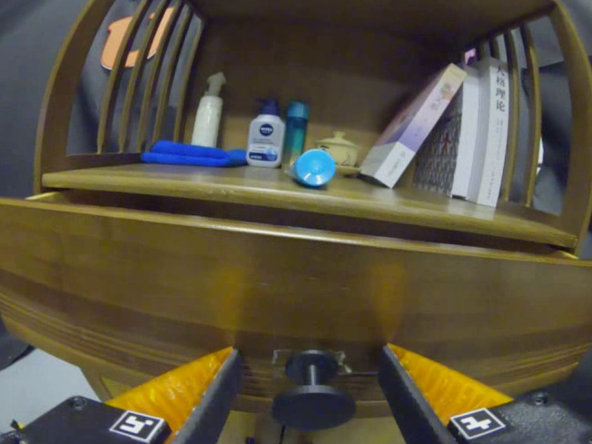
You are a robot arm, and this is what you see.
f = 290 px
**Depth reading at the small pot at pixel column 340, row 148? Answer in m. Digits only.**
0.445

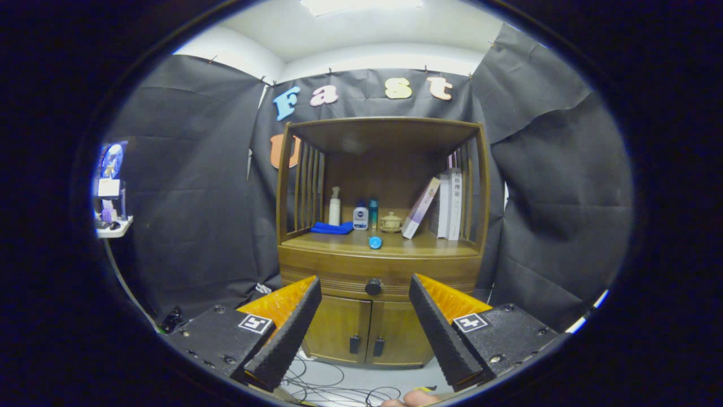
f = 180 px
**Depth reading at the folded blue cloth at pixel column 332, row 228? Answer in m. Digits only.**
0.652

